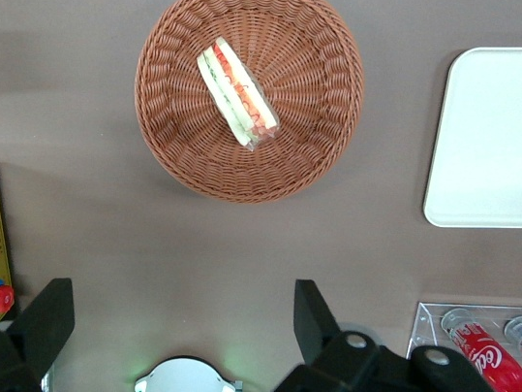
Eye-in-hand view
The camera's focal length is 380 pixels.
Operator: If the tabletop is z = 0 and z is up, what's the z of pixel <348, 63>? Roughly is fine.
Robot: Around 6 cm.
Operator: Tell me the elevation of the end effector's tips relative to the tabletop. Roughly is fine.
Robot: Around 40 cm.
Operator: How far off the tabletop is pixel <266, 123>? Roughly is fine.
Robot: Around 12 cm.
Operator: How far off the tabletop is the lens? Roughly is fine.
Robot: Around 54 cm.
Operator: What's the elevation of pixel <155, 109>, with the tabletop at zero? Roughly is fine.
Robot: Around 4 cm.
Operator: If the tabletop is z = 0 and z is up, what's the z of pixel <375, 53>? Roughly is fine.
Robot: Around 0 cm.
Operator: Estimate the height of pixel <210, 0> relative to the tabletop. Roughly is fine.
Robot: Around 4 cm.
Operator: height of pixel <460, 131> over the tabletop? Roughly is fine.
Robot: Around 0 cm.
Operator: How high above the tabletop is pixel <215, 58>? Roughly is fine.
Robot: Around 5 cm.
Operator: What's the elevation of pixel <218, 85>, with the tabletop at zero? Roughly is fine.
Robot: Around 7 cm.
